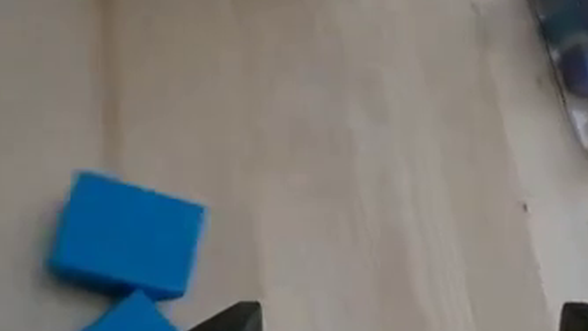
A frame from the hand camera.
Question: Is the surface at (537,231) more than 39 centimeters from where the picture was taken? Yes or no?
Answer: no

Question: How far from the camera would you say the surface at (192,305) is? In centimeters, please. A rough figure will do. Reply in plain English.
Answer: The camera is 19 centimeters from the surface at (192,305).

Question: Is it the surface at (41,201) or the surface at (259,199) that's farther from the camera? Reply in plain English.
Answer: The surface at (259,199) sits farther back.

